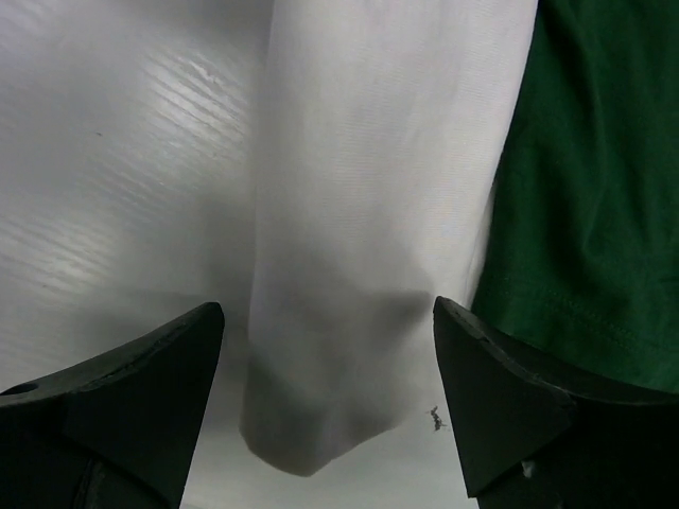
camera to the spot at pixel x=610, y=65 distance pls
171 millimetres
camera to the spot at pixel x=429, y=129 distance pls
147 millimetres
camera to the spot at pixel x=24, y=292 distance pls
137 millimetres
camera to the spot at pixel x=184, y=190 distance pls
146 millimetres
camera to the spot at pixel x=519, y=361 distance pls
90 millimetres
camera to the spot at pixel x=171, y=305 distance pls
151 millimetres
